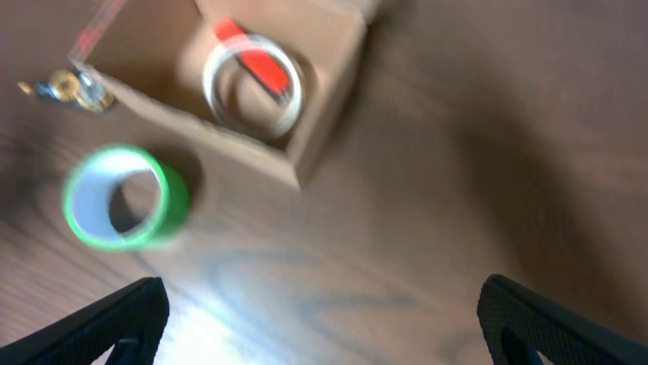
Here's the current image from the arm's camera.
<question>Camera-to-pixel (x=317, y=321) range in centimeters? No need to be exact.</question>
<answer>31 cm</answer>
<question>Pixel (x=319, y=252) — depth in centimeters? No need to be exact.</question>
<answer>32 cm</answer>
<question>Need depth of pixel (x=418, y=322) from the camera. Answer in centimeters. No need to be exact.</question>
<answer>31 cm</answer>
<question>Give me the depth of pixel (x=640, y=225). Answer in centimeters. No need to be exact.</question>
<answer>33 cm</answer>
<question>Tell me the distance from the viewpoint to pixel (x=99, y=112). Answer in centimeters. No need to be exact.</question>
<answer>35 cm</answer>
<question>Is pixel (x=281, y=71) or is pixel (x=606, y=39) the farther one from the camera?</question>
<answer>pixel (x=606, y=39)</answer>
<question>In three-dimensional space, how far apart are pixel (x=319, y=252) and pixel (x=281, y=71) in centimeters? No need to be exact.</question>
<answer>18 cm</answer>
